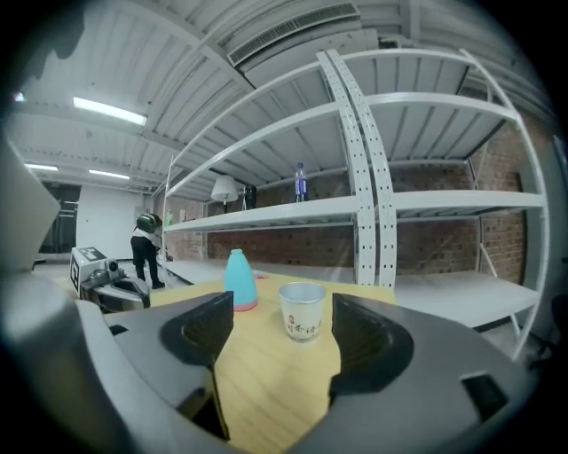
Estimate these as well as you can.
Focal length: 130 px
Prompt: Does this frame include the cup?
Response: yes

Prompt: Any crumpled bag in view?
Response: no

